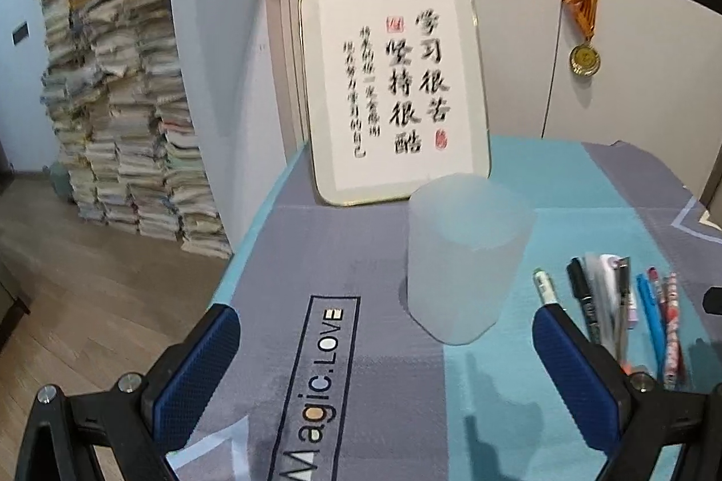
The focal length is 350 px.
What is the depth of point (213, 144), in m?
0.716
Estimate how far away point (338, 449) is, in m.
0.165
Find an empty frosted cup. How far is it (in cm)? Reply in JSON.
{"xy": [466, 257], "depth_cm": 18.4}
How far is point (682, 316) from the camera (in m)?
0.222
